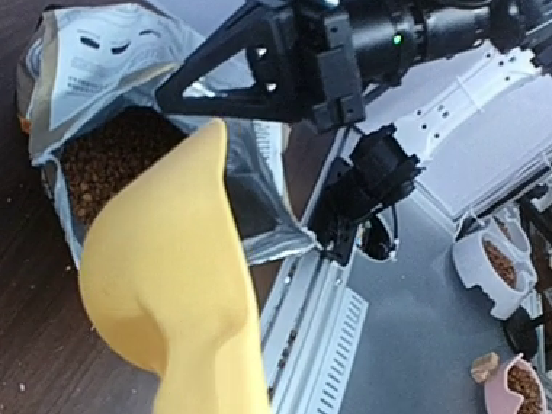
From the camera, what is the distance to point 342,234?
654 millimetres

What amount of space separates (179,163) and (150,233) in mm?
25

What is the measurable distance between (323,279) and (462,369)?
0.270 m

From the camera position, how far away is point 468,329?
0.718 metres

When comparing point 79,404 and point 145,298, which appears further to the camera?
point 79,404

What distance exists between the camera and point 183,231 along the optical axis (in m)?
0.113

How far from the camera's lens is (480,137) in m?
0.778

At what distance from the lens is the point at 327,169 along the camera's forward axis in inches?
28.43

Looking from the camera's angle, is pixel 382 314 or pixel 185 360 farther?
pixel 382 314

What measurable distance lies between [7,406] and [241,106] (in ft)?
0.939

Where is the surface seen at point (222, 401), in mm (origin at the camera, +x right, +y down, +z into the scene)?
(-9, 35, 84)

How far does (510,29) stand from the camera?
0.279 metres

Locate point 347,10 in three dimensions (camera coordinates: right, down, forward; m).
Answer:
(0.041, -0.108, 0.255)

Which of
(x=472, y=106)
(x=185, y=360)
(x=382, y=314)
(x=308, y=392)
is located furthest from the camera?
(x=382, y=314)

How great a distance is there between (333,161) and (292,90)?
477mm

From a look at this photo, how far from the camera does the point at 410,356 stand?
0.608 m

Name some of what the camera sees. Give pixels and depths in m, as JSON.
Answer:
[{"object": "plastic scoop", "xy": [176, 259], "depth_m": 0.110}]

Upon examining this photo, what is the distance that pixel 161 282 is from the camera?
10.7cm
